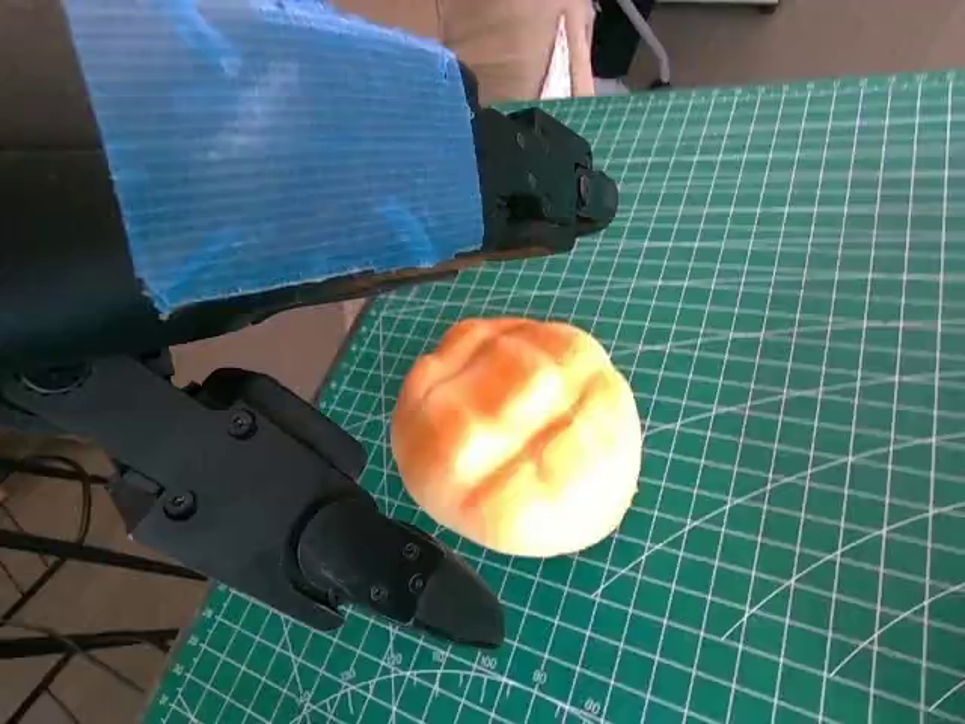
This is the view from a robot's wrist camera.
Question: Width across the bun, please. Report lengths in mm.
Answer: 73 mm

